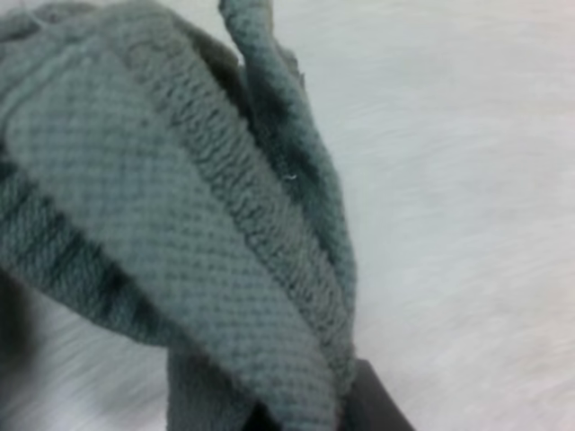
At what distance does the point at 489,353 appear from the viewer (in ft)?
0.913

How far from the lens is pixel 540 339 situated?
30.4cm

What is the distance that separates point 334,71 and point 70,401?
150mm

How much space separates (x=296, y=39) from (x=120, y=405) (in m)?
0.142

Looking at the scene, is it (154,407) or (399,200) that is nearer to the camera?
(154,407)

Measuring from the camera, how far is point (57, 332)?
0.530 ft

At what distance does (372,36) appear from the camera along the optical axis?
8.98 inches

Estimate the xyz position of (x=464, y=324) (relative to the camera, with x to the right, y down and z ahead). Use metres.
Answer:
(0.080, 0.048, 0.266)

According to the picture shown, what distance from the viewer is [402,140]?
239 millimetres

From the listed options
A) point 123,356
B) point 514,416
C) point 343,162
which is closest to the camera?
point 123,356

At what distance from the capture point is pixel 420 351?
0.249 meters

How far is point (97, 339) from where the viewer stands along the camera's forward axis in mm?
168

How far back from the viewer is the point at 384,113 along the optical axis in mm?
233

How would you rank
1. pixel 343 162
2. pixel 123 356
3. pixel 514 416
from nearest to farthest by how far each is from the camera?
pixel 123 356
pixel 343 162
pixel 514 416

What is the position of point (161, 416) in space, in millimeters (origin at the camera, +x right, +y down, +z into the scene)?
(-45, 63, 181)

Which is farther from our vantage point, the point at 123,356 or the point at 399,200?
the point at 399,200

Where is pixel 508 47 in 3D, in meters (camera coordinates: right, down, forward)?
(0.106, -0.091, 0.281)

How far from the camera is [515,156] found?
11.27 inches

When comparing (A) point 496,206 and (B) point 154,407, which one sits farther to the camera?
(A) point 496,206

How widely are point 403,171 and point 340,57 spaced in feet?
0.184

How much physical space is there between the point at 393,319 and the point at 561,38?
19.4 centimetres

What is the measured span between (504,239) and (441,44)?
0.339ft
